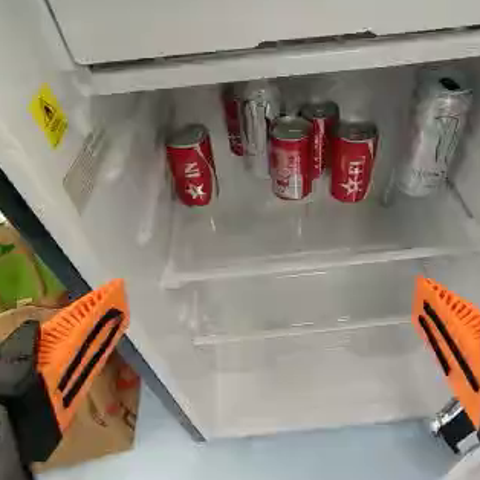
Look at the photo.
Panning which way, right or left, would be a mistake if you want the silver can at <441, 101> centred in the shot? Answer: left
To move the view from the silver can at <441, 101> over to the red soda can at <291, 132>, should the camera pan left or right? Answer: left
